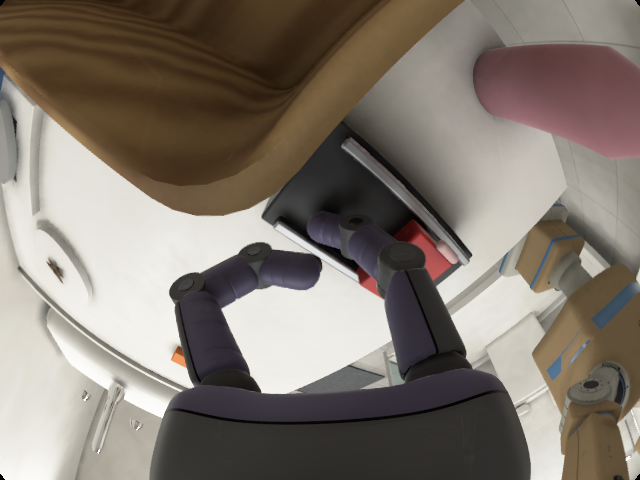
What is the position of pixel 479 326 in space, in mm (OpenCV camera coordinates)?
(1386, 752, 1659)

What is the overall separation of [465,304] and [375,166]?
5.496 feet

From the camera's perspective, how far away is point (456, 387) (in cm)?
3.6

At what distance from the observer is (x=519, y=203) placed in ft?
0.554

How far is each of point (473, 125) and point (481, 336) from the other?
2.370 meters

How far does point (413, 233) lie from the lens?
120 mm

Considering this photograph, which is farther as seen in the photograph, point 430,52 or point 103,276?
point 103,276

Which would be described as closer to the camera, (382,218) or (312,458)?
(312,458)

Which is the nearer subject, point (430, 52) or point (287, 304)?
point (430, 52)

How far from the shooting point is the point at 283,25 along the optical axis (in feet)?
0.324

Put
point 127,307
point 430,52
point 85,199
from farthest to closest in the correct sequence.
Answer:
point 127,307 > point 85,199 > point 430,52

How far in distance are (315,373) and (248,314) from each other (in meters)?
0.162

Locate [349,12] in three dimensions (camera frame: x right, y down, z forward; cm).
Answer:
(1.7, -13.3, 9.4)

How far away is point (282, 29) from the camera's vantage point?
0.329 feet

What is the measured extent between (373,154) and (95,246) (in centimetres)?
30.9

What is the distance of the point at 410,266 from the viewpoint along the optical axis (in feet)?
0.271

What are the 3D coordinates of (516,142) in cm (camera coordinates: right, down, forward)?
(16.3, -8.1, 13.9)

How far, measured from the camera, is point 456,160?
15.2 centimetres

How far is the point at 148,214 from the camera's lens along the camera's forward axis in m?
0.175

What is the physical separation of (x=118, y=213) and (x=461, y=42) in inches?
12.60

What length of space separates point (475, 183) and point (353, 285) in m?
0.142

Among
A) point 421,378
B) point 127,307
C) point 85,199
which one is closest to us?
point 421,378

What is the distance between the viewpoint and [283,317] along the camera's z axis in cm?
24.5
